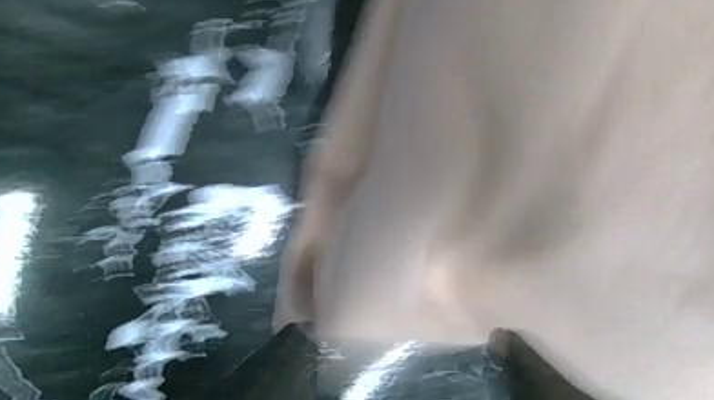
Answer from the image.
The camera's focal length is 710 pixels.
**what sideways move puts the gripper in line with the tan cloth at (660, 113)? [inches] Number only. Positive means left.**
-2.3

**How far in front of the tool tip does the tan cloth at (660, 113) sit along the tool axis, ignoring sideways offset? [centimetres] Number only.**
4.6

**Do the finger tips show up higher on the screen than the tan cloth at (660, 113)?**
no

